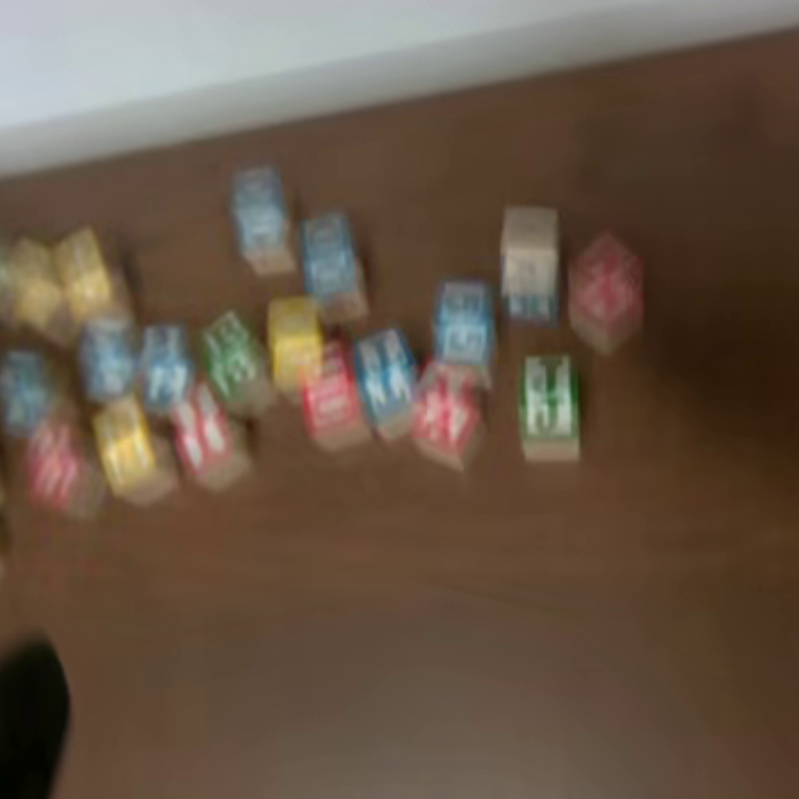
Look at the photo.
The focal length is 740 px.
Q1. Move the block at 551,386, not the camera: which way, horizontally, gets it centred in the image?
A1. left

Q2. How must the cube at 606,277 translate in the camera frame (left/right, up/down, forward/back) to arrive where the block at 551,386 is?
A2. left: 3 centimeters, down: 6 centimeters and back: 1 centimeter

